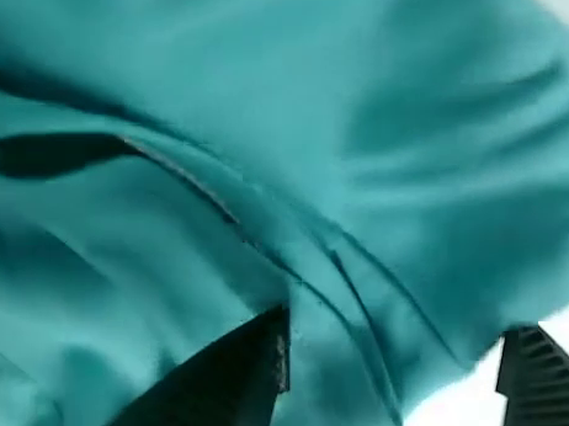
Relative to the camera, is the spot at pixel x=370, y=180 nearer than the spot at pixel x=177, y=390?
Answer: no
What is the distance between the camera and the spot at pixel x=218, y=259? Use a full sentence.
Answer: The spot at pixel x=218, y=259 lies at roughly 140 millimeters from the camera.
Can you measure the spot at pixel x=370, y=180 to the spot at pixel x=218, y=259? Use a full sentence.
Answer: Taking depth into account, the spot at pixel x=370, y=180 and the spot at pixel x=218, y=259 are 42 millimeters apart.
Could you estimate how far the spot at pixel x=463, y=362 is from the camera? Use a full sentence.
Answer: The image puts the spot at pixel x=463, y=362 at a depth of 139 millimeters.
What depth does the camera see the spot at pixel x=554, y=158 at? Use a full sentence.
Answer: In camera coordinates, the spot at pixel x=554, y=158 has a depth of 126 millimeters.
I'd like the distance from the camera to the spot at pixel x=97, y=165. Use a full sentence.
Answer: The camera is separated from the spot at pixel x=97, y=165 by 136 millimeters.
